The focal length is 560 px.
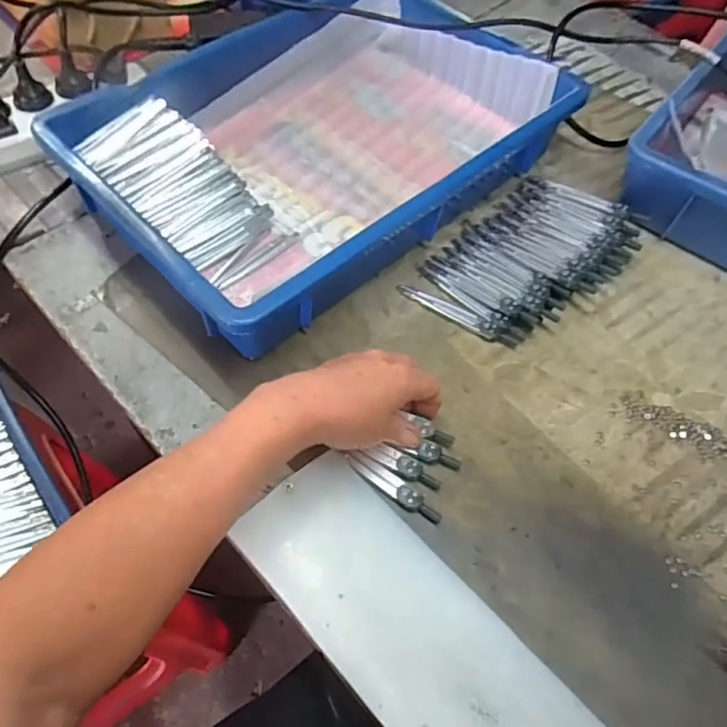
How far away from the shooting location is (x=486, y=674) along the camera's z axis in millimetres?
327

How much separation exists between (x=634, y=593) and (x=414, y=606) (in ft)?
0.49

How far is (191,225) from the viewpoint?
0.47 metres

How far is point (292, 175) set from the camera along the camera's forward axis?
541mm

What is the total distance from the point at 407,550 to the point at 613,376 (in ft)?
0.75

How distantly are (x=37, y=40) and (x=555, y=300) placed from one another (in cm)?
62.7

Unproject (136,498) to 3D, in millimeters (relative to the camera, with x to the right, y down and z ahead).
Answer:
(-113, 67, 272)

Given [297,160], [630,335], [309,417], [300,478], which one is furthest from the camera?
[297,160]

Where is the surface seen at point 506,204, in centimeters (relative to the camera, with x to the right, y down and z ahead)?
(14.0, -15.6, 56.1)

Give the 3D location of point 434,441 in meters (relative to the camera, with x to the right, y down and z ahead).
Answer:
(0.051, 0.057, 0.409)

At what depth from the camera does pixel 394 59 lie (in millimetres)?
655

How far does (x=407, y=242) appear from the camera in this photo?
0.52 meters

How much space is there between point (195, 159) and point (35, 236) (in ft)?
0.53

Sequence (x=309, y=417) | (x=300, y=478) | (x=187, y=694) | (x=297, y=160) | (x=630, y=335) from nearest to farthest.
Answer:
(x=309, y=417) < (x=300, y=478) < (x=630, y=335) < (x=297, y=160) < (x=187, y=694)

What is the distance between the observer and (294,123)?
23.14 inches

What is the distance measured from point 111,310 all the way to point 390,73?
1.355 ft

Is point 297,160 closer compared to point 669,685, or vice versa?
point 669,685

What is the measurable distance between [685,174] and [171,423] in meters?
0.47

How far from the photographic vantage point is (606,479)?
415 mm

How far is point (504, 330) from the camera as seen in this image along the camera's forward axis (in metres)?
0.47

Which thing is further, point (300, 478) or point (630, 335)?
point (630, 335)

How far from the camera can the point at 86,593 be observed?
235mm
